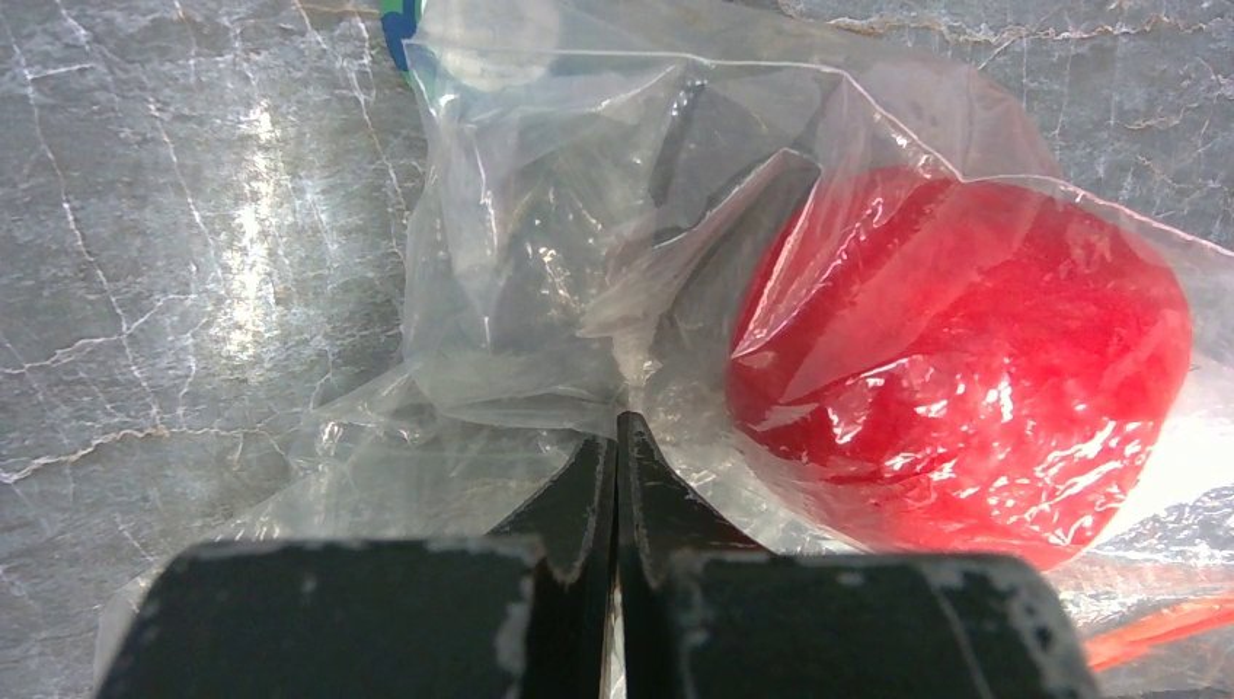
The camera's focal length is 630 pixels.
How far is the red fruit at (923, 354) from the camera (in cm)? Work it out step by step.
Real span ≈ 7.5 cm
Endpoints: (752, 279), (1148, 453)
Apparent span = √((1148 − 752)² + (453 − 279)²) = 433 px
Depth = focal length × real span ÷ apparent span = 630 × 7.5 ÷ 433 = 10.9 cm
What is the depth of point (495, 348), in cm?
13.5
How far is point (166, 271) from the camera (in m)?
0.12
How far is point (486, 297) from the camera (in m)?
0.13
